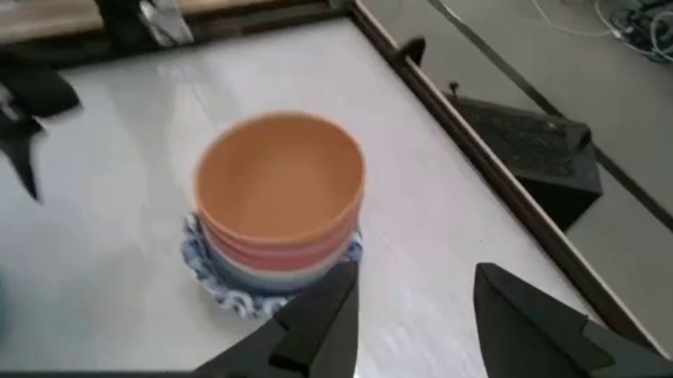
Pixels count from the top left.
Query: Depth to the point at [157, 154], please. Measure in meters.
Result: 0.601
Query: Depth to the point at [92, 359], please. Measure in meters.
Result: 0.429
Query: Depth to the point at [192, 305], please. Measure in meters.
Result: 0.471
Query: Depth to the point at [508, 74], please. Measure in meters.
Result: 2.242
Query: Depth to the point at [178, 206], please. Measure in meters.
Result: 0.550
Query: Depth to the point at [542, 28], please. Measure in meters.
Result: 2.580
